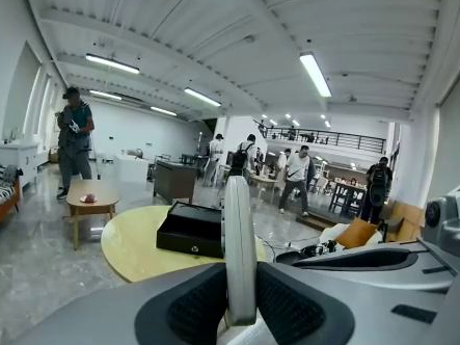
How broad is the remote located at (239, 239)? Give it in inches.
~0.8 in
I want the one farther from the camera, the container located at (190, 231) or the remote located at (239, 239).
The container
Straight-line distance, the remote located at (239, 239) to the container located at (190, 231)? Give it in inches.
~22.4 in
